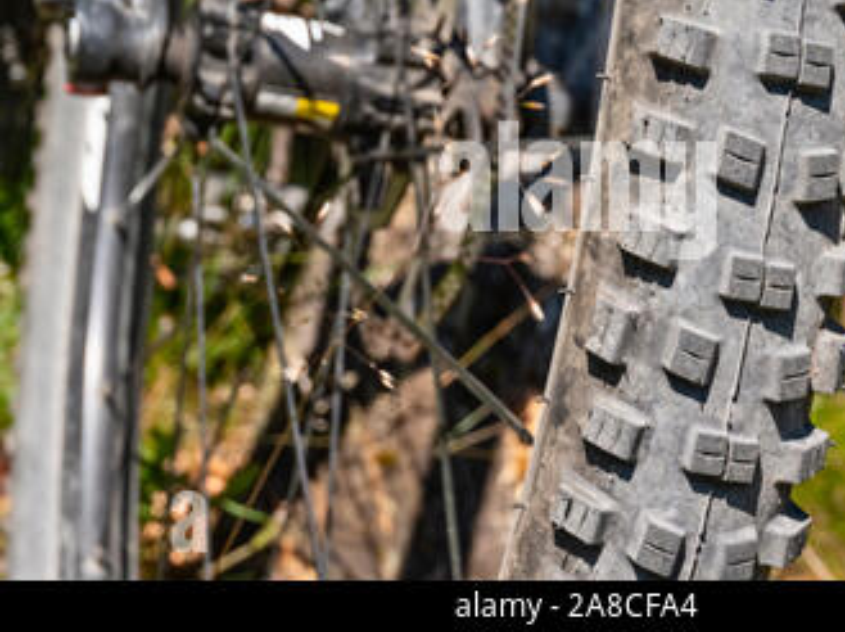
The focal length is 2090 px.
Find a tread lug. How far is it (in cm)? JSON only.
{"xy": [609, 330], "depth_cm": 47.2}
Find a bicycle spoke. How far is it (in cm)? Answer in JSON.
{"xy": [199, 322], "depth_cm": 61.4}
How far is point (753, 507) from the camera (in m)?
0.480
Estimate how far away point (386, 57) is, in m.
0.617
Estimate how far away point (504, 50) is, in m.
0.626
